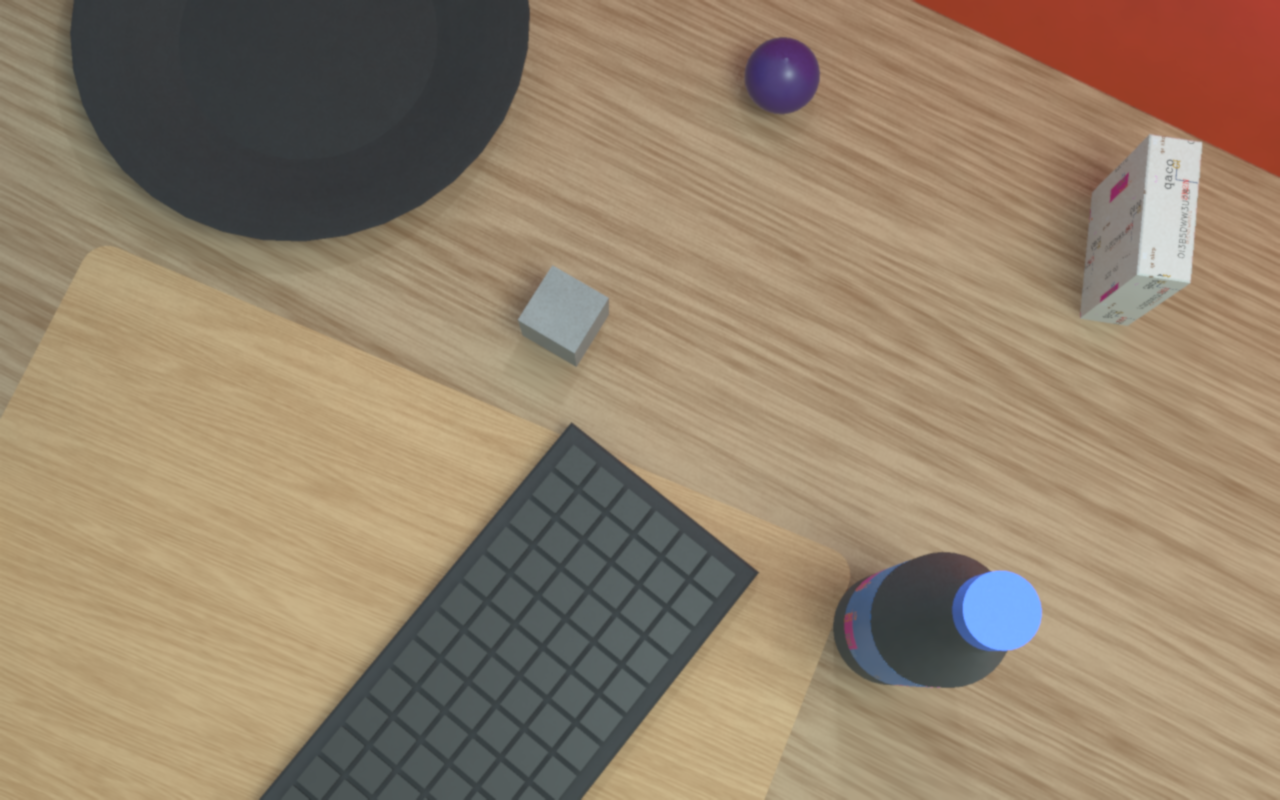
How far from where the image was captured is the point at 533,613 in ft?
2.45

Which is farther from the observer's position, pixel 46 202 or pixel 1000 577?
pixel 46 202

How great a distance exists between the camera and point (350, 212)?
0.79m

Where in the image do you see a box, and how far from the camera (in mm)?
(1142,231), 714 mm

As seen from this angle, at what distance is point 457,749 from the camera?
73.5cm

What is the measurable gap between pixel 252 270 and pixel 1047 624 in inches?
18.95

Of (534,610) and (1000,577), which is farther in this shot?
(534,610)

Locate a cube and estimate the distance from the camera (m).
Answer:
[564,316], 0.758 m

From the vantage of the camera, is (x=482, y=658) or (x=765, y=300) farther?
(x=765, y=300)

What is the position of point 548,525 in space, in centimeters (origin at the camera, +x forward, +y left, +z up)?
(75.8, 4.9, -6.7)

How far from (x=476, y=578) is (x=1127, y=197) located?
0.40m

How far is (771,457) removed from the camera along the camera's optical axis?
78.2 centimetres

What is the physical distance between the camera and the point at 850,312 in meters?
0.80

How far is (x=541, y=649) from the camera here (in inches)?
29.36

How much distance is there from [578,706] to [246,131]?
0.38m

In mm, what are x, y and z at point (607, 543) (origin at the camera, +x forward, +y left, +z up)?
(754, 17, -76)

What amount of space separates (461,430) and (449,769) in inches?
7.13

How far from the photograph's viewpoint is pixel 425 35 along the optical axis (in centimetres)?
82.1

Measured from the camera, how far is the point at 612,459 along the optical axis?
30.13 inches
